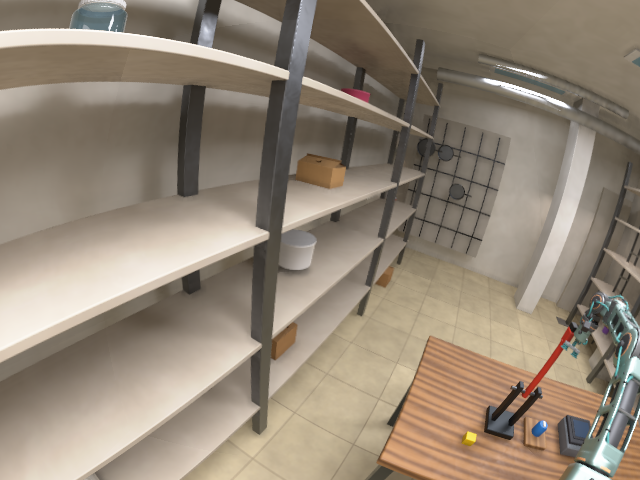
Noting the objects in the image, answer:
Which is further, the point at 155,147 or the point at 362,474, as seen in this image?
the point at 362,474

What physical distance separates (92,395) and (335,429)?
145.4 cm

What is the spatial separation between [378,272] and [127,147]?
8.277 feet

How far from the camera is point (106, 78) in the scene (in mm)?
584

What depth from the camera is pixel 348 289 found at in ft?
8.234

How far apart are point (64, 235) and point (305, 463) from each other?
1652mm

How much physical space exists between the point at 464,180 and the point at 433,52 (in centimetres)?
187.7

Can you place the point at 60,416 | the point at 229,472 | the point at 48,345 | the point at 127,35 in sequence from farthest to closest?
the point at 229,472 → the point at 48,345 → the point at 60,416 → the point at 127,35

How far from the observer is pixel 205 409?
1188 millimetres

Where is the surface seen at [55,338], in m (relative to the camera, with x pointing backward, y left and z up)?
(-0.802, 1.178, -0.439)

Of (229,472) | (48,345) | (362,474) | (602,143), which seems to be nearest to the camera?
(48,345)

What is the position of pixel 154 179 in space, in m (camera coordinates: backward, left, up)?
(-1.116, 0.759, 0.277)

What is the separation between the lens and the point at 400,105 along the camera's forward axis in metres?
3.330

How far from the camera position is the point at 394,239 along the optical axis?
387.1cm

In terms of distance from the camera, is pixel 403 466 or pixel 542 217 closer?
pixel 403 466

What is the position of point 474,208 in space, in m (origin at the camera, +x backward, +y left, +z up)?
(-3.737, -2.298, 0.469)

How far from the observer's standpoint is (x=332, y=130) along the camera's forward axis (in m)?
2.384

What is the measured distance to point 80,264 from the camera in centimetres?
52.1

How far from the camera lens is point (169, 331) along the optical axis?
1.028m

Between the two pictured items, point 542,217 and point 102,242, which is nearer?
point 102,242

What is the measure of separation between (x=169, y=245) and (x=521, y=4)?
98.75 inches

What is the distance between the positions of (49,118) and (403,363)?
9.037 feet

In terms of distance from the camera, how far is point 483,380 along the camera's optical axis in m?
1.079
